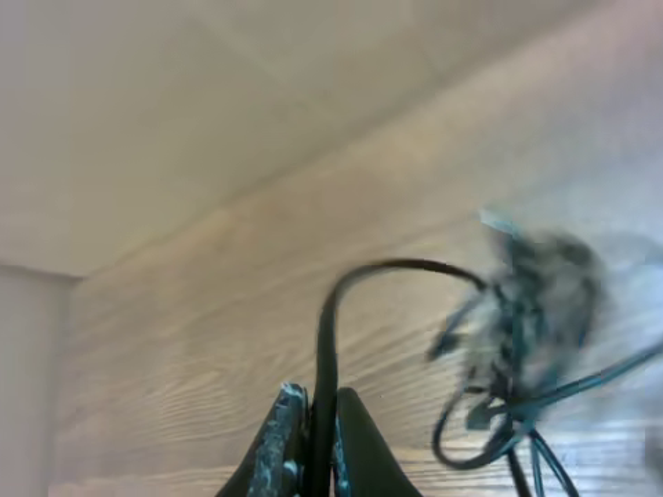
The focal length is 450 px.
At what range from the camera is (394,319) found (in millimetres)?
479

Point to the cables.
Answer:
[532, 297]

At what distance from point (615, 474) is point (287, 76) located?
0.468 meters

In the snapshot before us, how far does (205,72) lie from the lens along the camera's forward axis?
46.7 centimetres

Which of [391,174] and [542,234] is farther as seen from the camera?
[391,174]

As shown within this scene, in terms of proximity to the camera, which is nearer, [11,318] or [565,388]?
[565,388]

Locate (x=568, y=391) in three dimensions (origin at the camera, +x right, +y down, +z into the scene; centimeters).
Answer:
(19.5, 11.8, 36.7)

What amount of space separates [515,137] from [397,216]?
14.7cm

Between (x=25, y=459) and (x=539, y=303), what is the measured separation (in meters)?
0.914

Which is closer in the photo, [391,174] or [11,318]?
[391,174]

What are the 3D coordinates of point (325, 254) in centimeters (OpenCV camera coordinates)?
(-0.8, 0.8, 55.8)

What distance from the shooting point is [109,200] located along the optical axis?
2.187 feet

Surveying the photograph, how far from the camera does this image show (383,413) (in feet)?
1.508

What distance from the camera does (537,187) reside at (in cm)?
42.3

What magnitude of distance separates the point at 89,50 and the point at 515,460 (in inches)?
21.15

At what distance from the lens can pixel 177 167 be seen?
610mm

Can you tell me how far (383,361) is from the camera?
474mm

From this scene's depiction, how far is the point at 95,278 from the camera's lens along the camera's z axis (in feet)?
2.956
